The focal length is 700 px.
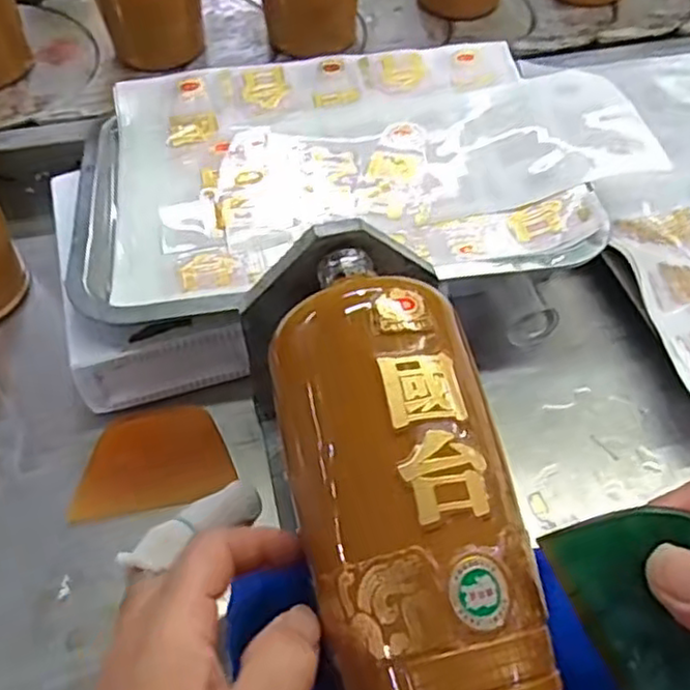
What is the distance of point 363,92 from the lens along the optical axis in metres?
0.486

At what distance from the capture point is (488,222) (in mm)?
418

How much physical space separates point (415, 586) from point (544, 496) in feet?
0.544

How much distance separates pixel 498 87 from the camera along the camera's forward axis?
0.483 m

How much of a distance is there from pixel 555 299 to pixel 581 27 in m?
0.292

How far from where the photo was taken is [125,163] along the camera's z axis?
45.3 cm

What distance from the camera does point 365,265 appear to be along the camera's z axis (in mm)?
313

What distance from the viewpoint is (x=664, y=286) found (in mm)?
427

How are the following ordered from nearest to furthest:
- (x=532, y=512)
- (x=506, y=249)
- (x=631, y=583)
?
1. (x=631, y=583)
2. (x=532, y=512)
3. (x=506, y=249)

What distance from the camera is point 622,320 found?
0.444 meters

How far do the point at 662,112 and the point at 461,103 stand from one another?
169 millimetres

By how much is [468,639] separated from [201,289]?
0.236 m

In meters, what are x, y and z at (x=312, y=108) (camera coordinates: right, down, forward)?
(-0.022, -0.163, 0.481)

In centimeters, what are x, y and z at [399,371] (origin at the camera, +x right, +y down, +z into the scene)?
(2.0, 1.0, 25.3)

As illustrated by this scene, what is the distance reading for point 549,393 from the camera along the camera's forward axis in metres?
0.411

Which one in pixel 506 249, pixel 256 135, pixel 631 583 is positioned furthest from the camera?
pixel 256 135

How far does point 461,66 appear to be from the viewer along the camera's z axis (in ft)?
1.622

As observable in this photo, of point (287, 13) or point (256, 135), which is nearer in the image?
point (256, 135)

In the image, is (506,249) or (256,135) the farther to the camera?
(256,135)

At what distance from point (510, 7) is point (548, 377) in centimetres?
37.6

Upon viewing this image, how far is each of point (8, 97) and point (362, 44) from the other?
0.291 metres

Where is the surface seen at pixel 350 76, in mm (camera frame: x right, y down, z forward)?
(4, -188, 491)

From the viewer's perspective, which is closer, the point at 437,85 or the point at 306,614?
the point at 306,614
